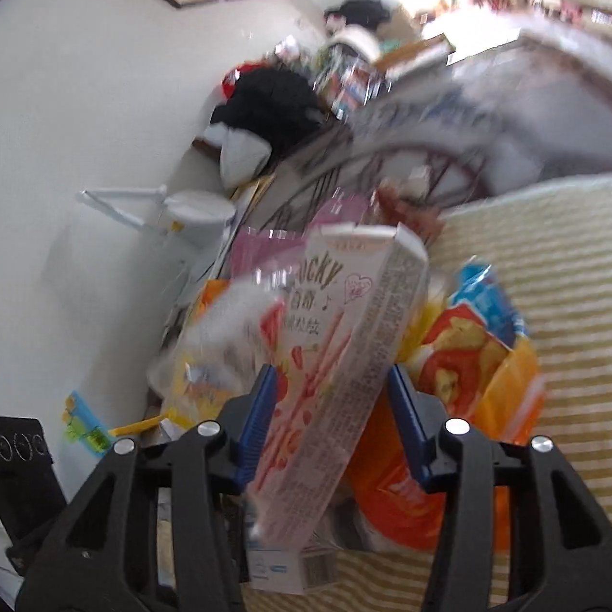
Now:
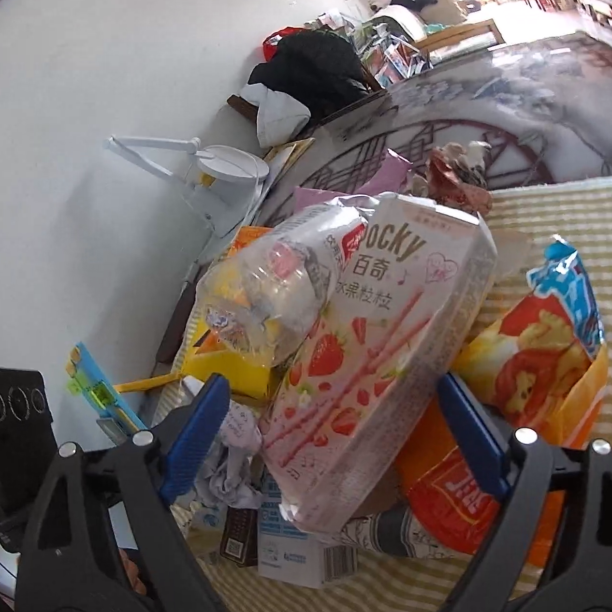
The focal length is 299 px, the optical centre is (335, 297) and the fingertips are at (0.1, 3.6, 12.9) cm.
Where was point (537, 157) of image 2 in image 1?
[477, 173]
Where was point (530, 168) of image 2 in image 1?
[471, 185]
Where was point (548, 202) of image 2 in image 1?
[487, 218]
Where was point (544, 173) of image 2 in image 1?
[484, 189]
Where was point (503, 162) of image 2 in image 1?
[445, 183]
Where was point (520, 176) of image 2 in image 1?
[461, 195]
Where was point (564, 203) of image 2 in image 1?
[502, 217]
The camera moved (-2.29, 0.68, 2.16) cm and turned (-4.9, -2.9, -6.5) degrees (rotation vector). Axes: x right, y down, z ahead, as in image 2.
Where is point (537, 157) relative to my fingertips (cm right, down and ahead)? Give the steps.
Match in image 1: (477, 173)
Lens distortion: too large to triangulate
Estimated depth ≈ 20.0 cm
Right of the camera ≈ 18.1 cm
Down from the camera ≈ -12.6 cm
From the fingertips = (right, down, depth) - fingertips = (18.1, -12.6, 20.0) - (0.1, 3.6, 12.9) = (18.0, -16.2, 7.1) cm
Between the fingers? no
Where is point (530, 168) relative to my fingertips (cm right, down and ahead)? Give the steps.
Match in image 1: (471, 185)
Lens distortion: too large to triangulate
Estimated depth ≈ 20.0 cm
Right of the camera ≈ 16.9 cm
Down from the camera ≈ -11.2 cm
From the fingertips = (right, down, depth) - fingertips = (16.9, -11.2, 20.0) - (0.1, 3.6, 12.9) = (16.8, -14.8, 7.1) cm
Between the fingers? no
